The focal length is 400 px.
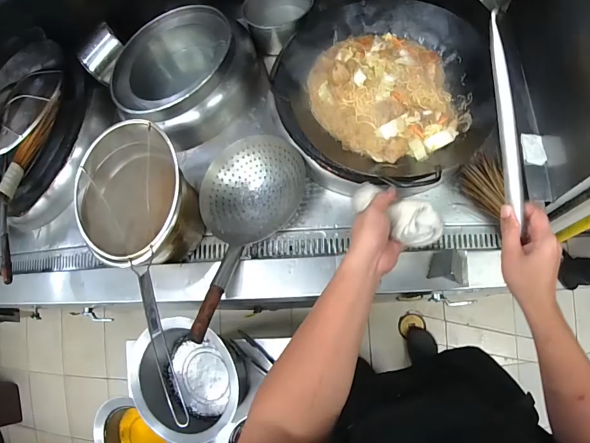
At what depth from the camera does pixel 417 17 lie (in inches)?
30.68

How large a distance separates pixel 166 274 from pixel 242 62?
1.584 feet

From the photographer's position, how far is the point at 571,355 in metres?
0.36

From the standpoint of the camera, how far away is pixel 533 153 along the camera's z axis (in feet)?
2.44

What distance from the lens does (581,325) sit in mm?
1214

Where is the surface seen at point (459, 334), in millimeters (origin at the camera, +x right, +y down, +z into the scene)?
(610, 427, 1349)

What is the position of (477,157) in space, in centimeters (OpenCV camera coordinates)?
(36.9, -14.1, 74.8)

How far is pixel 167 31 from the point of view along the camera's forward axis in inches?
33.74

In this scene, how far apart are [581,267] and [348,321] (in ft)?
4.33

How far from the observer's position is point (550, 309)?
389 millimetres

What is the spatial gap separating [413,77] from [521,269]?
500 mm

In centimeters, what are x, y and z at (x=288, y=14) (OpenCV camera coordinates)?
(-5.2, -51.1, 89.0)

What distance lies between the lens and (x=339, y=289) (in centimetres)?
47.8

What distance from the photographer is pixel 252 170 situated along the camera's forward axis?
0.86 m

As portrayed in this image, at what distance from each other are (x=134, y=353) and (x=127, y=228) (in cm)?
38.2

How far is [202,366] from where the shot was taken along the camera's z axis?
98.9 centimetres
